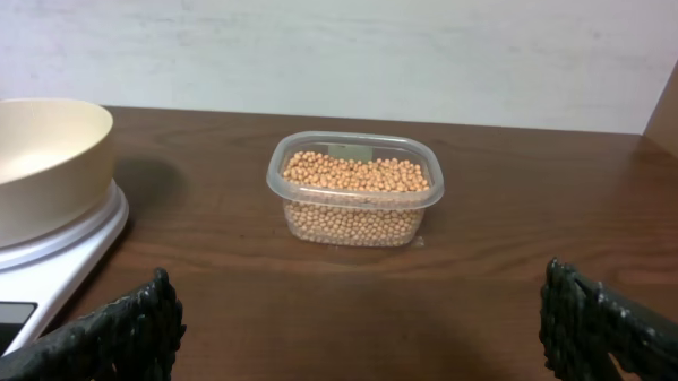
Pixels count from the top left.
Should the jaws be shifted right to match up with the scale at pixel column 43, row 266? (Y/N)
N
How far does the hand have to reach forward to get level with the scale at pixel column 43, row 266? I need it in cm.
15.0 cm
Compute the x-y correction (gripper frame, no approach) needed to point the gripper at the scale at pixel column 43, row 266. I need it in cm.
left 23.7 cm / down 10.7 cm
